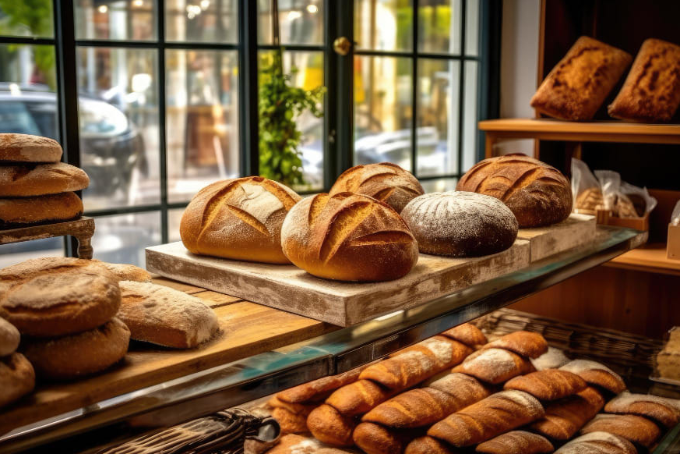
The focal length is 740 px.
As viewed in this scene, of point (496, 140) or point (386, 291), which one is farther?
point (496, 140)

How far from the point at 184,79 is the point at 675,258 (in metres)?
1.80

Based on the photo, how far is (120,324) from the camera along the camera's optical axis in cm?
98

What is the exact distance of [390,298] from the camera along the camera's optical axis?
1.23m

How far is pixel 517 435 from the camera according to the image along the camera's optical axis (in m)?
1.62

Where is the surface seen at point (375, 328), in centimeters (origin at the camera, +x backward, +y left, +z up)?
(-116, -6, -16)

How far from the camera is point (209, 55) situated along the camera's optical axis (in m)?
2.68

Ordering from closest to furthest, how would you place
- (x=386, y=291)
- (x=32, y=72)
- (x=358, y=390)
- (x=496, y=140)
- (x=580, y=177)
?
(x=386, y=291), (x=358, y=390), (x=32, y=72), (x=580, y=177), (x=496, y=140)

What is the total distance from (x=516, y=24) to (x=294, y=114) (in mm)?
1374

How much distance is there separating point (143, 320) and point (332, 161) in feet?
6.98

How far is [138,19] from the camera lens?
248 cm

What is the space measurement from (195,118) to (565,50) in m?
1.55

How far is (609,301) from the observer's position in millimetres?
2779

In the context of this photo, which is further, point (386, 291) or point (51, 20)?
point (51, 20)

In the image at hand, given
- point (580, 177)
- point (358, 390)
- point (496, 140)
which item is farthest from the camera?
point (496, 140)

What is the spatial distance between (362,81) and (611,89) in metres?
1.01

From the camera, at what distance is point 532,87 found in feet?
11.9

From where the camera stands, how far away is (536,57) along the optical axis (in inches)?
140

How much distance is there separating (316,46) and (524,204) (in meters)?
1.50

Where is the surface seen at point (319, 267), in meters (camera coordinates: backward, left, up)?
(-1.23, 0.03, -0.07)

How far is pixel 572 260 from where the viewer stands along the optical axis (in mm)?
1675

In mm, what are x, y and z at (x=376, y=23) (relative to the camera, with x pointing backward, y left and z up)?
(-3178, -158, 878)

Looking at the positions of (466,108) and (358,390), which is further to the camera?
(466,108)
